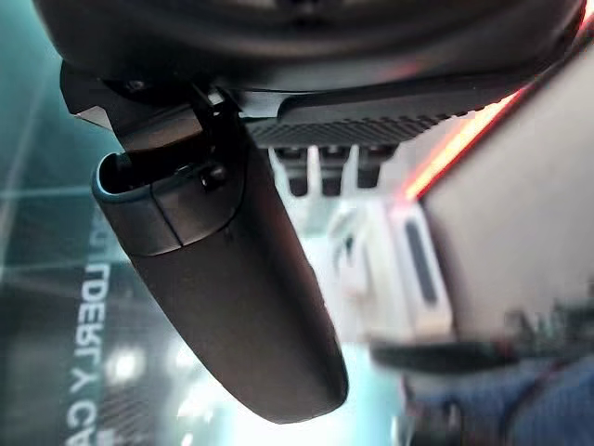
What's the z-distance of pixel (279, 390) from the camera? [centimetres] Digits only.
9.2

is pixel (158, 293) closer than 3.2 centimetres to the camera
No.

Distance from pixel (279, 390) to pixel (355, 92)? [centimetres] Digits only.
9.0

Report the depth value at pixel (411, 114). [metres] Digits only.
0.067

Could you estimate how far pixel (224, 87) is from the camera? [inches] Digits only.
2.2

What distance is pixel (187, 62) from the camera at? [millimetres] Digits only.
50

